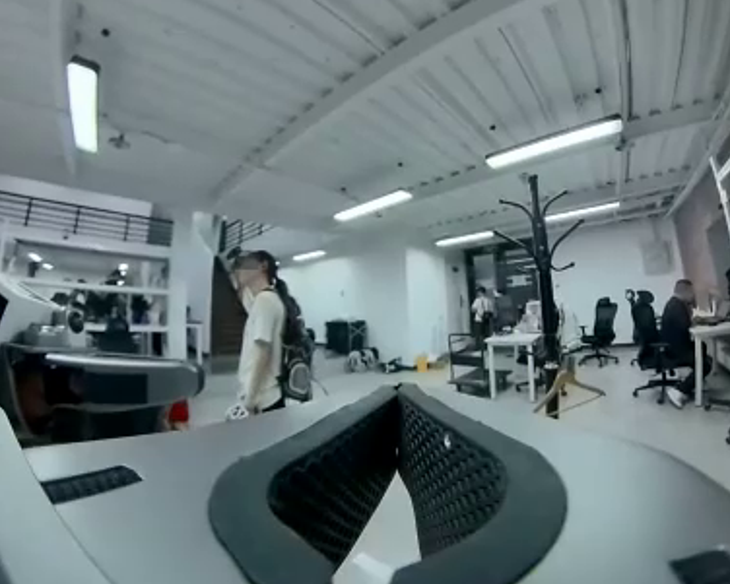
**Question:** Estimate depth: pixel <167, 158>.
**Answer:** 291 cm

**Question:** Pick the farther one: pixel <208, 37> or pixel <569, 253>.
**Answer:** Pixel <569, 253>

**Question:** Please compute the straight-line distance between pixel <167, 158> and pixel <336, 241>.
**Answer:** 386 cm

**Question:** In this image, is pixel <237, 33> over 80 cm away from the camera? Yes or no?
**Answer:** Yes

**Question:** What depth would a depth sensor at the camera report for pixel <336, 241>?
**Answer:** 633 cm

